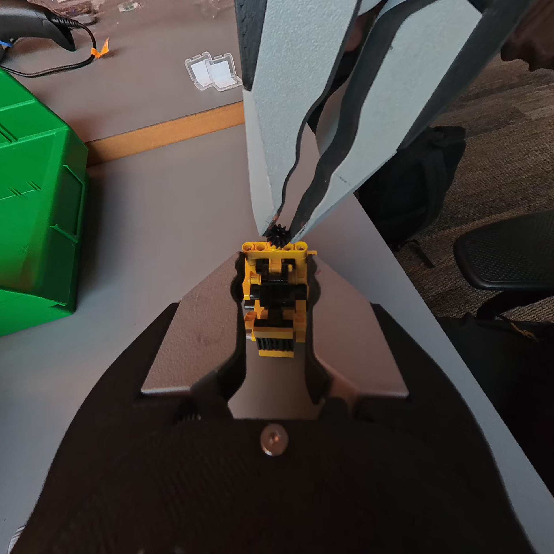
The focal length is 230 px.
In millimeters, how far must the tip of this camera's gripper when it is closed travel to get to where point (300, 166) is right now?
158

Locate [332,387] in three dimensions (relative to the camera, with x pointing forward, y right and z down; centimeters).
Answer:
(6.8, 1.6, 3.2)

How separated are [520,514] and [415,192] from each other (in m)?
0.818

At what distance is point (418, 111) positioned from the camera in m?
0.087

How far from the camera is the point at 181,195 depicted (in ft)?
0.846

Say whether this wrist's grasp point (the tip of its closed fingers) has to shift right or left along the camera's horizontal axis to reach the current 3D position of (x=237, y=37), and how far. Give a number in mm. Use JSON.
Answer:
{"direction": "left", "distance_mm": 63}

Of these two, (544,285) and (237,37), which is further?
(237,37)

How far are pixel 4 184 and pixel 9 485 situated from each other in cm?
30.2

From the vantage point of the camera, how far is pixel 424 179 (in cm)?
71.3

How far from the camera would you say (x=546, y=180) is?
1125mm

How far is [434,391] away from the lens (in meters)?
0.063

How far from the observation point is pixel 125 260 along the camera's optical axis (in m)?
0.224

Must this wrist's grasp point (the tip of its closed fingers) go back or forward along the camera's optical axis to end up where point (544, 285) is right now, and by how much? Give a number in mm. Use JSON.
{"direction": "forward", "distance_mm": 74}

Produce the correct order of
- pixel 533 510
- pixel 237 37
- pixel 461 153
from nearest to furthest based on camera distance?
pixel 533 510 < pixel 237 37 < pixel 461 153

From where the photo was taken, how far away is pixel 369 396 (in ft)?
0.203

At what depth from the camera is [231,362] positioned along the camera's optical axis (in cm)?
7.0

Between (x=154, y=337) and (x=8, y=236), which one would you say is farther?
(x=8, y=236)

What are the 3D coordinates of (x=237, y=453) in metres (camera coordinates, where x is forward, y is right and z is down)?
(0.048, -0.008, 0.036)

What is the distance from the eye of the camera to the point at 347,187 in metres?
0.104

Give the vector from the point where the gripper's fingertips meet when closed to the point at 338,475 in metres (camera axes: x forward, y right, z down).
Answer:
(-0.107, 0.012, 0.053)

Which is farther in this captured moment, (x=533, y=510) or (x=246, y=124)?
(x=533, y=510)

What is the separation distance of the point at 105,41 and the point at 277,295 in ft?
1.885

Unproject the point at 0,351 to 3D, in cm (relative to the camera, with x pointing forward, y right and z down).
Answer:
(19.3, -23.0, 6.2)

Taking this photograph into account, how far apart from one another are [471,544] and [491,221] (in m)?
1.414

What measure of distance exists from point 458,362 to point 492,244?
0.559ft

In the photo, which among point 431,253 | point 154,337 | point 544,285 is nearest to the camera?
point 154,337

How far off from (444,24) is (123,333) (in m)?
0.247
